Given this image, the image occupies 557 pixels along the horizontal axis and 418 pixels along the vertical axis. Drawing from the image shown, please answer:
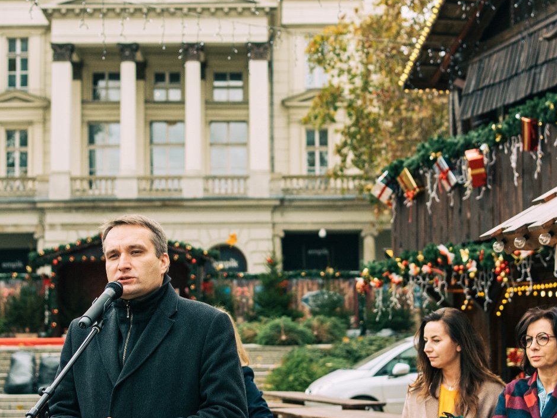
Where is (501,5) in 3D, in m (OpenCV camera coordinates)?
(3.60, -3.30, 19.68)

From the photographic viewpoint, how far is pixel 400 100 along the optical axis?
30.4 m

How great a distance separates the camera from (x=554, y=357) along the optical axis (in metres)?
7.07

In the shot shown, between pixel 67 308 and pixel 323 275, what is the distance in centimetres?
769

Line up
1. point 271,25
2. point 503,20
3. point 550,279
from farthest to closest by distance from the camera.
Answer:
1. point 271,25
2. point 503,20
3. point 550,279

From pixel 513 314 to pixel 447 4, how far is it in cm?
520

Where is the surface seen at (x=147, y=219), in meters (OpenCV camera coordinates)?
(-0.58, 0.04, 5.52)

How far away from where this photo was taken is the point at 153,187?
49443mm

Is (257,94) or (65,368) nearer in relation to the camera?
(65,368)

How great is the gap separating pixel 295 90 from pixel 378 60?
2192 centimetres

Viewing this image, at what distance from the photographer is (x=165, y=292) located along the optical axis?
544 centimetres

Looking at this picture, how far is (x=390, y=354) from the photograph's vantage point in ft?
71.5

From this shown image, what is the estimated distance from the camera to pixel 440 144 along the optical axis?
1674 cm

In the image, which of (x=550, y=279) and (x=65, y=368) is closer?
(x=65, y=368)

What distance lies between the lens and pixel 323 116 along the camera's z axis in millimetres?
32862

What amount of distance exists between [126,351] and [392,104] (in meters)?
25.6

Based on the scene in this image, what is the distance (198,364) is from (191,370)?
0.04 meters

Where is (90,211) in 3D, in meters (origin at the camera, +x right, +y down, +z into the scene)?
(-7.38, 0.11, 49.22)

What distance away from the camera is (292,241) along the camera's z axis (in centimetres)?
5158

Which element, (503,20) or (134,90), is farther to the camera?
(134,90)

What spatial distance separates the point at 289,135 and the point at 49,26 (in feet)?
35.6

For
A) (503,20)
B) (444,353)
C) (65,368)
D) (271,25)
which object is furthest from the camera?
(271,25)

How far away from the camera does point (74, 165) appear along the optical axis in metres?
51.0
